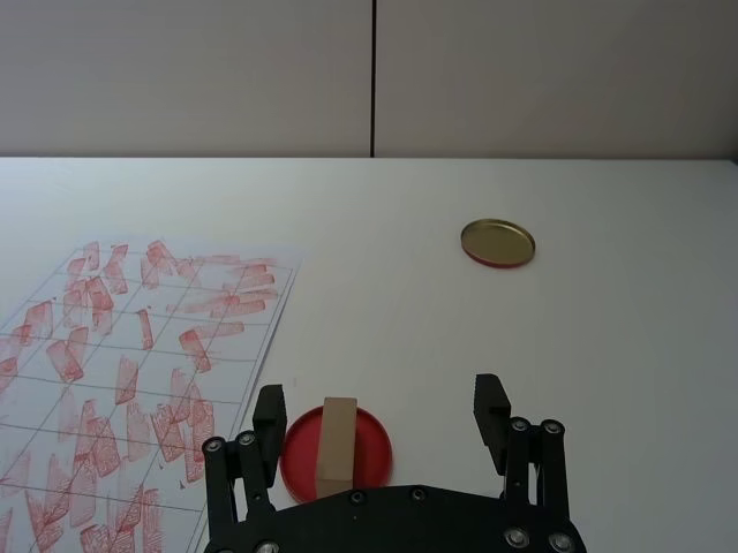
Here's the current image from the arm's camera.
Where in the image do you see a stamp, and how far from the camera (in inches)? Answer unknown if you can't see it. <339, 444>, 9.3 in
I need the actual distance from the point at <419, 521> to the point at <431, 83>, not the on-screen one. About 17.6 in.
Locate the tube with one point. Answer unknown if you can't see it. unknown
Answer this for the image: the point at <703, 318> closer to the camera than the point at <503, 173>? Yes.
